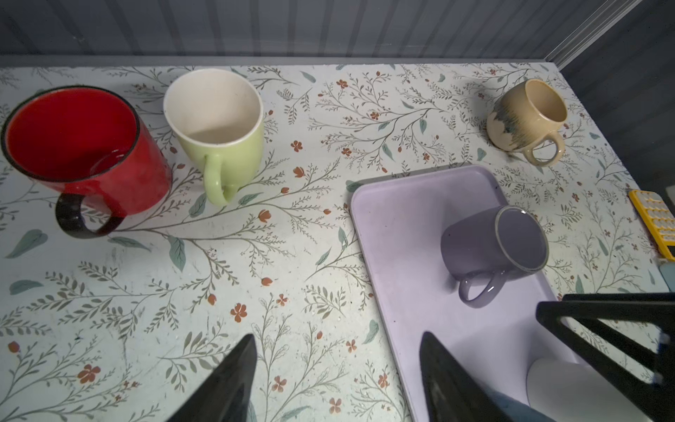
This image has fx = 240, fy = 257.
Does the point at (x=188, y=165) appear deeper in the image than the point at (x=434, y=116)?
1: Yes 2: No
2
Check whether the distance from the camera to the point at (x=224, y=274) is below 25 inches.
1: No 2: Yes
2
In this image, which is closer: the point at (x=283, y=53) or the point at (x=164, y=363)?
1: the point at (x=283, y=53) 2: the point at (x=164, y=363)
2
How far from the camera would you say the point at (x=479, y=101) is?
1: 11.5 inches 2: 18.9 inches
2
